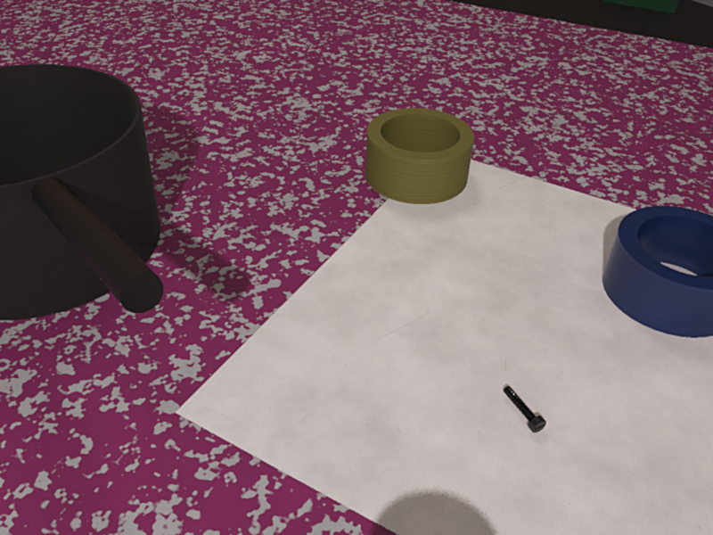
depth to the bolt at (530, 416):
17.1 inches
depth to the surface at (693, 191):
26.1 inches
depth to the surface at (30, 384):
17.9 inches
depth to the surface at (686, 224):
21.5 inches
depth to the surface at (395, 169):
24.2 inches
